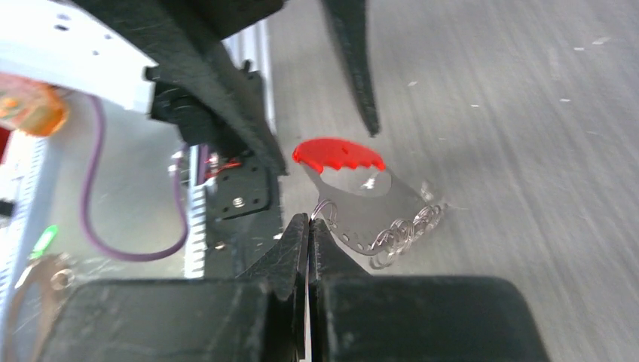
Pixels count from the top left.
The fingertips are 0.169 m off the tabletop.
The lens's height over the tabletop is 0.303 m.
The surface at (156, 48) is 0.242 m above the tabletop.
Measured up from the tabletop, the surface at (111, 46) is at 0.179 m.
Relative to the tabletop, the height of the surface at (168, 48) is 0.240 m.
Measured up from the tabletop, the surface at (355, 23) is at 0.213 m.
